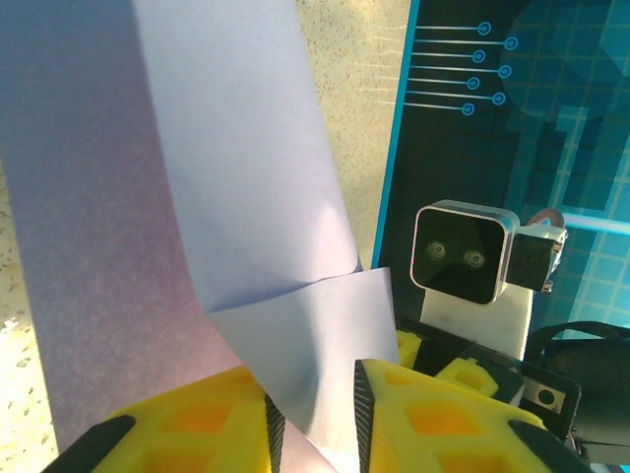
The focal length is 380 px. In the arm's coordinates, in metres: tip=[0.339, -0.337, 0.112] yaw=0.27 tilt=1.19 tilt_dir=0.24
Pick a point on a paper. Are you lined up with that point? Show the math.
Paper: at (226, 147)
Going straight down, the gripper lands at: (45, 284)
Gap right in the picture ≈ 0.000 m
Gap up in the picture ≈ 0.054 m
Picture right, in the arm's axes = (cos(yaw), sin(yaw)) = (cos(0.27), sin(0.27)) = (0.964, 0.267)
Picture up, in the arm's axes = (-sin(yaw), cos(yaw)) = (-0.267, 0.964)
Move = gap right × picture right + gap up × picture up = 0.000 × (0.964, 0.267) + 0.054 × (-0.267, 0.964) = (-0.014, 0.052) m
Goal = tip + move = (0.339, -0.337) + (-0.014, 0.052) = (0.325, -0.285) m
Distance to move = √((-0.014)² + 0.052²) = 0.054 m
Lined up (within 0.02 m)? 0.054 ≥ 0.02, so no
